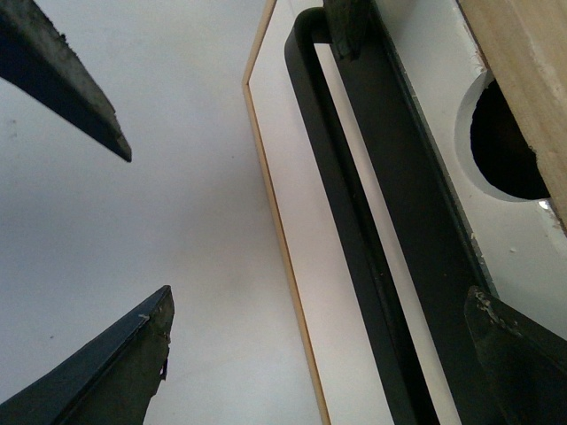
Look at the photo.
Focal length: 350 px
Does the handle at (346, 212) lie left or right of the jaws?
right
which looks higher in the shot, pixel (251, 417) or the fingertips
the fingertips
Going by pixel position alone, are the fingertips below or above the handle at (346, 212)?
below
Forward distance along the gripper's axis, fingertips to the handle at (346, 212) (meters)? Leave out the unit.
0.023
